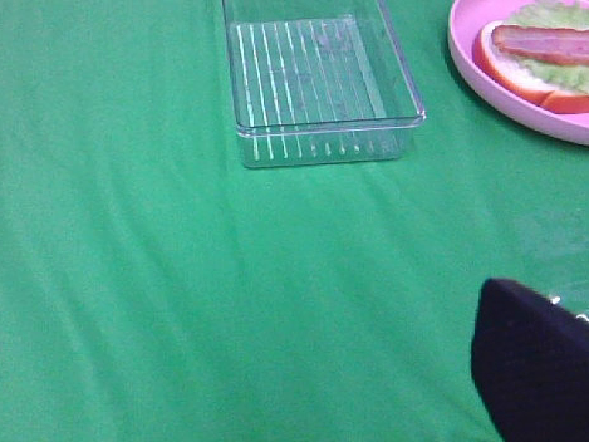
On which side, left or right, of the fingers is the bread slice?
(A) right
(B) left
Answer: A
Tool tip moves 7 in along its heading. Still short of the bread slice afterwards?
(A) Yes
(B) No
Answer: A
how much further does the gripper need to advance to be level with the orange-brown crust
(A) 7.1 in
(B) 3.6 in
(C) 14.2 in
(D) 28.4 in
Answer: C
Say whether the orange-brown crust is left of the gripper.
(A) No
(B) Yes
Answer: A
